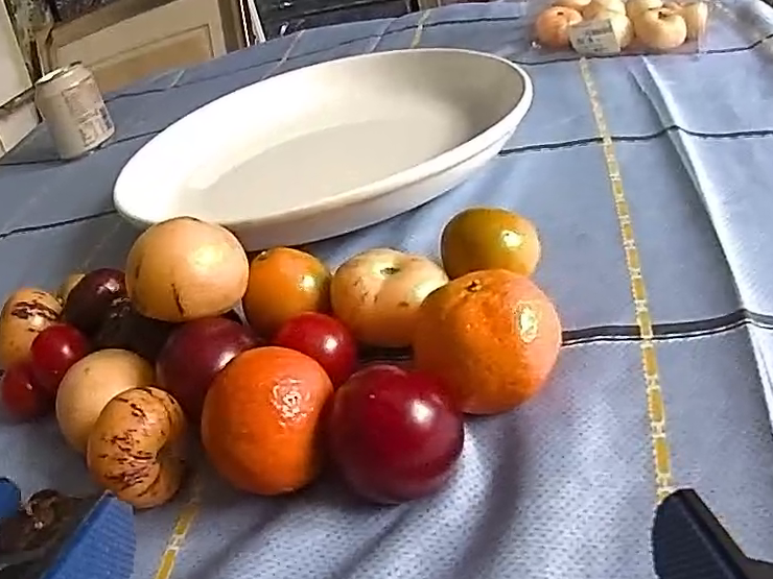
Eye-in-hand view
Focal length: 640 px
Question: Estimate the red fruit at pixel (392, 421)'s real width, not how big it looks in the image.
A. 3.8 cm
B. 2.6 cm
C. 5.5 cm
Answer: A. 3.8 cm

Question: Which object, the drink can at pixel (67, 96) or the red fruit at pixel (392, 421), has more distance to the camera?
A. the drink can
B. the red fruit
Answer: A. the drink can

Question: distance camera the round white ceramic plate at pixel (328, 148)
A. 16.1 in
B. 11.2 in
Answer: A. 16.1 in

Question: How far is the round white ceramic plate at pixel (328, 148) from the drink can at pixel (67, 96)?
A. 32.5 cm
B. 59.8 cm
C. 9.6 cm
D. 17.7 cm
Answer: A. 32.5 cm

